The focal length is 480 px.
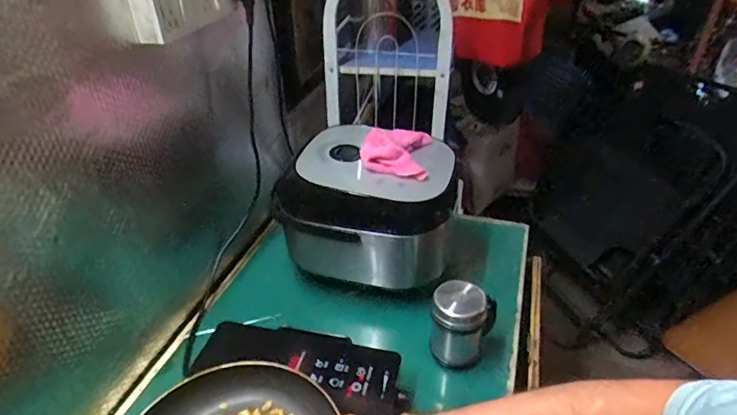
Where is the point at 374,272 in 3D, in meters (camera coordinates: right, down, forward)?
(0.011, 0.122, 0.897)

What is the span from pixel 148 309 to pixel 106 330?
0.300 feet

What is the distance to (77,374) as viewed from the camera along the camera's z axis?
2.301 feet

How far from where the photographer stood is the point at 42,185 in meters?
0.592

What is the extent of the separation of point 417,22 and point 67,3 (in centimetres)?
104.2

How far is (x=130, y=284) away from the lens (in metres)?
0.772

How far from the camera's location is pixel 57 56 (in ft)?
1.913

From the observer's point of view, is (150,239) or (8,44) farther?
(150,239)

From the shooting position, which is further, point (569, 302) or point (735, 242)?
point (569, 302)

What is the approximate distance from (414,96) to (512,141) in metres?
0.614

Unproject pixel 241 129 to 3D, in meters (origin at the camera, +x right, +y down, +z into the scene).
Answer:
(-0.252, -0.155, 0.952)

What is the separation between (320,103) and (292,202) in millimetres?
500

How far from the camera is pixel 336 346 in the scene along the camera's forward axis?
769mm

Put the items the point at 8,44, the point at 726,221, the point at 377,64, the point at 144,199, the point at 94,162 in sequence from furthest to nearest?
1. the point at 726,221
2. the point at 377,64
3. the point at 144,199
4. the point at 94,162
5. the point at 8,44

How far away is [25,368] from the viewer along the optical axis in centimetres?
62.2

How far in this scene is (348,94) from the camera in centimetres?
123.2

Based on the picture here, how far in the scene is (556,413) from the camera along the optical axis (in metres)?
0.398

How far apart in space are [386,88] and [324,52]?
180 mm

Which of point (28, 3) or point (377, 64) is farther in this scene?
point (377, 64)

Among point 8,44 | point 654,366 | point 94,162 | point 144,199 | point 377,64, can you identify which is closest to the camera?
point 8,44

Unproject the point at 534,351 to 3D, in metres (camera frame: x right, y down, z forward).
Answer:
(0.323, 0.278, 0.930)

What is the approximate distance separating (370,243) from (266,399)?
1.030ft

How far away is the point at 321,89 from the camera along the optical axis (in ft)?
4.201
